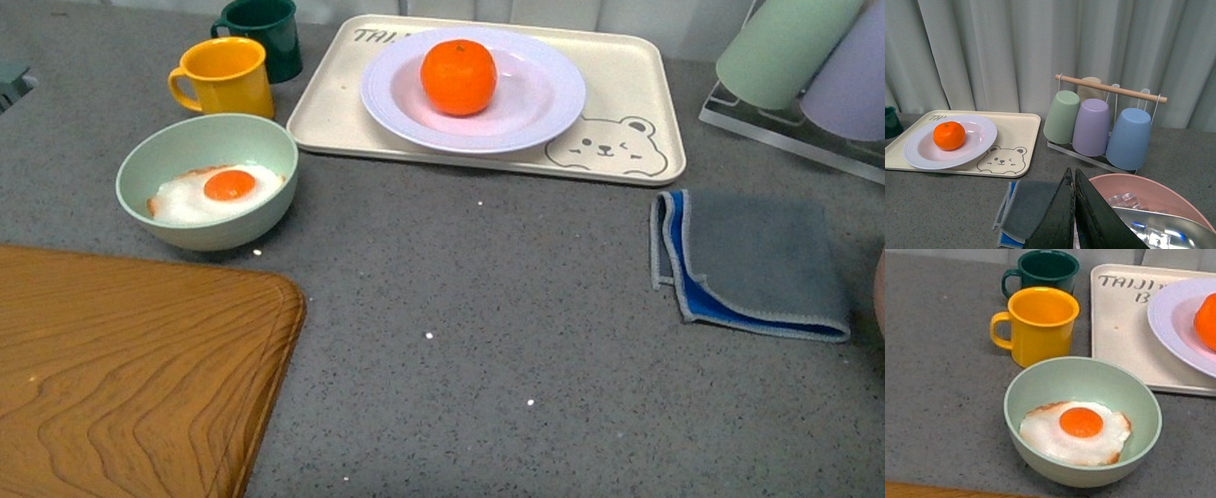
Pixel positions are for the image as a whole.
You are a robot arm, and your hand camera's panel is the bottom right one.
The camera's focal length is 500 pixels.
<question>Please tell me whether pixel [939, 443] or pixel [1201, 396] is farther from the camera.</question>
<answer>pixel [1201, 396]</answer>
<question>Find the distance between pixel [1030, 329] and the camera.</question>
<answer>~0.521 meters</answer>
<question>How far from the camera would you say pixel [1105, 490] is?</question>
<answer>~0.438 meters</answer>
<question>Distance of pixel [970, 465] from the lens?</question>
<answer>~0.448 meters</answer>
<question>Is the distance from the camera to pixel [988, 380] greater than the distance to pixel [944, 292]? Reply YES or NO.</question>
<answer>NO</answer>
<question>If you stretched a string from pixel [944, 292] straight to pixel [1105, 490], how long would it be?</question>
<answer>~0.375 meters</answer>
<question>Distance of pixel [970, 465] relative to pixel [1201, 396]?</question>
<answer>~0.260 meters</answer>
